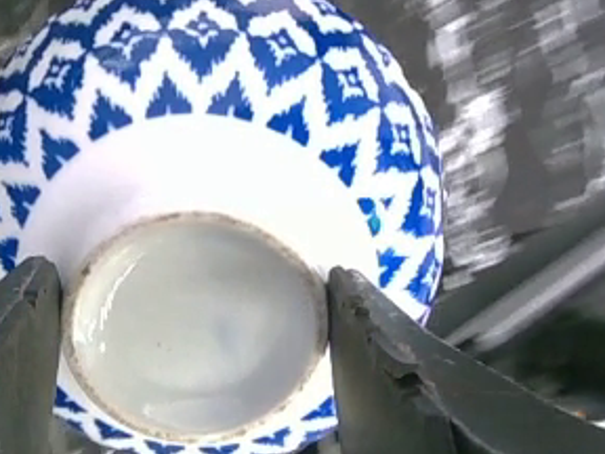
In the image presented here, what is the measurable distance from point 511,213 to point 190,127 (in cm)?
42.6

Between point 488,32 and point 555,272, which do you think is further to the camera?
point 555,272

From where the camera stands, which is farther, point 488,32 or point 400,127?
point 488,32

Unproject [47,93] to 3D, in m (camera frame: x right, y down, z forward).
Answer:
(-0.049, -0.025, 0.151)

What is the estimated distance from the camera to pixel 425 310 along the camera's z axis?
177 mm

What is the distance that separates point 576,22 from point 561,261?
16.3 cm

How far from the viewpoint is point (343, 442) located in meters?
0.12

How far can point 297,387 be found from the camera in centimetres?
14.4

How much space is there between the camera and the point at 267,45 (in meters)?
0.15

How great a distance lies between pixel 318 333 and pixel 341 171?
0.099 feet

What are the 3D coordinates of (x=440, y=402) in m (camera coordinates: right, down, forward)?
(0.014, 0.018, 0.086)

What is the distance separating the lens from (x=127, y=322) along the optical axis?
0.14 metres

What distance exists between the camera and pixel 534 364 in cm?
54.9

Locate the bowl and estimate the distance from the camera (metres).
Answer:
(206, 112), 0.145 metres

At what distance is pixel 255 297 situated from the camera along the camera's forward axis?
139mm

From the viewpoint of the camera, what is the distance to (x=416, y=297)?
17.2cm

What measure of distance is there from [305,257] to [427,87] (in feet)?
1.17

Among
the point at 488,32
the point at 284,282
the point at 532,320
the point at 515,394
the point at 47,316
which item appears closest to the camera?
the point at 515,394
